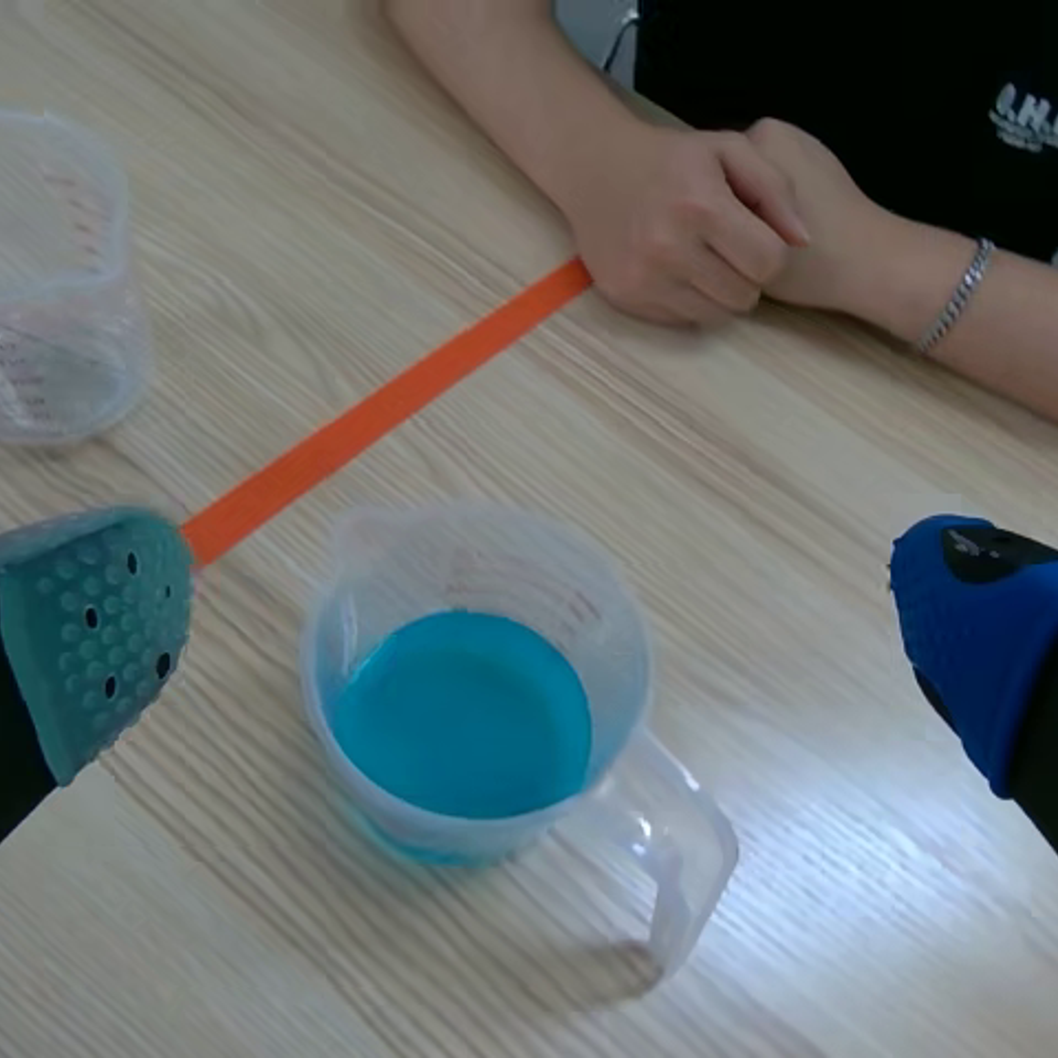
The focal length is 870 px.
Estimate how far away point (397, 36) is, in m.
0.526
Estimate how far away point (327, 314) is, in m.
0.392
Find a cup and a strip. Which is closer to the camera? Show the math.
Cup: at (23, 314), depth ≈ 26.3 cm
Strip: at (214, 530), depth ≈ 32.2 cm
Compare the depths: 26.3 < 32.2
Closer: cup
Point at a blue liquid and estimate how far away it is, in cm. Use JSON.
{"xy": [463, 715], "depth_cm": 28.4}
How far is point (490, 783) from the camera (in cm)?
27.5
